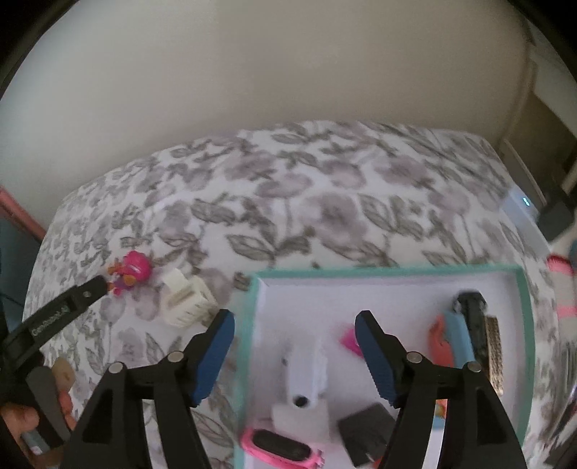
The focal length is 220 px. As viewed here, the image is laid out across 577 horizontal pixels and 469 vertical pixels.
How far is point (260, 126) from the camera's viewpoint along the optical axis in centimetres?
34.4

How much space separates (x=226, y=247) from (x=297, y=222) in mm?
83

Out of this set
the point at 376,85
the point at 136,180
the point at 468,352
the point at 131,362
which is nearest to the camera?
the point at 468,352

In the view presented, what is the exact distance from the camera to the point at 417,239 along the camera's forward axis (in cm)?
21.2

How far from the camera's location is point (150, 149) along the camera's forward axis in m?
0.40

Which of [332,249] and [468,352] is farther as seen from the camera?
[332,249]

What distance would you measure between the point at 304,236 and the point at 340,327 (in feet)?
0.32

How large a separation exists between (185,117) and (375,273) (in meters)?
0.44

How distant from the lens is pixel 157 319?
0.701 feet

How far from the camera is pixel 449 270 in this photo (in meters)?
0.16

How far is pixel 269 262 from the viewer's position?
0.23 meters

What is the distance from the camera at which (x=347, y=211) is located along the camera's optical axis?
0.766 ft

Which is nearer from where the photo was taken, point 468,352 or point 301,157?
point 468,352

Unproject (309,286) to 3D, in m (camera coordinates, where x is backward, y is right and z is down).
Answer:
(-0.204, 0.016, 0.030)

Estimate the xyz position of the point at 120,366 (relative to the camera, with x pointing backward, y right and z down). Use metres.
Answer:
(-0.057, -0.066, 0.043)

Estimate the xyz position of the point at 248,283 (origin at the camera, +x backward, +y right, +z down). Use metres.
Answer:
(-0.218, -0.044, 0.029)

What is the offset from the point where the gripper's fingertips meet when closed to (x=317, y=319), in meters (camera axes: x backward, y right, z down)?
(-0.061, 0.021, 0.022)

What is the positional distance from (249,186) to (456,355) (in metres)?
0.29

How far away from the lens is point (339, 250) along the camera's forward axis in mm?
219

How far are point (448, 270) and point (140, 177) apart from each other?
1.689 feet

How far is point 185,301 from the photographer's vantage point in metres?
0.19

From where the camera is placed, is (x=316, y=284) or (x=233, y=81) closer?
(x=316, y=284)

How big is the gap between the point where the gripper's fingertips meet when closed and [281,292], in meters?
0.08

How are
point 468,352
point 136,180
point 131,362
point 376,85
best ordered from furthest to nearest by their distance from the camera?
point 136,180 → point 376,85 → point 131,362 → point 468,352

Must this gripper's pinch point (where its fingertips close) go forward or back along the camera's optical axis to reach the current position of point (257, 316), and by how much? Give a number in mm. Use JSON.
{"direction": "forward", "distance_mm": 65}

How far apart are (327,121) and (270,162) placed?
0.14 metres

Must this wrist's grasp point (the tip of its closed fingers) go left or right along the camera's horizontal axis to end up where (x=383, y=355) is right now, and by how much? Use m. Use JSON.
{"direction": "right", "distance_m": 0.034}
